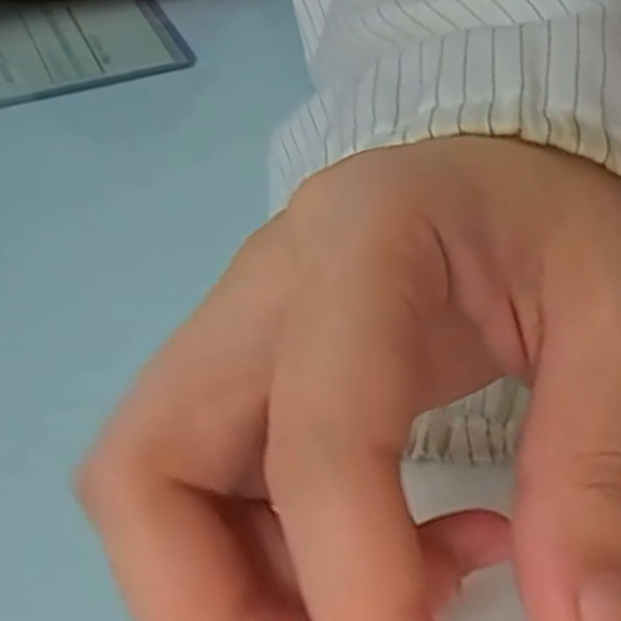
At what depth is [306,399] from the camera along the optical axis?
0.113 meters

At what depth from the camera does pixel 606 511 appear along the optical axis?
0.366 feet

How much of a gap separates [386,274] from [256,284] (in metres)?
0.027

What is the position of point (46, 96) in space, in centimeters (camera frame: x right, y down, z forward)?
(-9.8, -8.1, 33.2)

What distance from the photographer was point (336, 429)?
110 mm

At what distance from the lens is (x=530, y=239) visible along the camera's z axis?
13.5 cm

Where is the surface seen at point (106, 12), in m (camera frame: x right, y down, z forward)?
(-0.086, -0.128, 0.375)

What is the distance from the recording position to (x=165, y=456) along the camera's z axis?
0.411ft

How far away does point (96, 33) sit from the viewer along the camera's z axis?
1.190ft

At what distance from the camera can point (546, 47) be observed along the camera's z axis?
0.157 meters

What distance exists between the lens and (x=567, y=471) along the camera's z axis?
115 mm

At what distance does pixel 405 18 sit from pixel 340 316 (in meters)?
0.128

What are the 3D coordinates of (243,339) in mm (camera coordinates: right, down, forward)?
(-10, 5, 136)

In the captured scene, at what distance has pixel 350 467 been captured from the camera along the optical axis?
110mm

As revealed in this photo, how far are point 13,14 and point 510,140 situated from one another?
292 millimetres

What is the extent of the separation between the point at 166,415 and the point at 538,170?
0.072m

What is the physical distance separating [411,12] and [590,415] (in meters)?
0.135
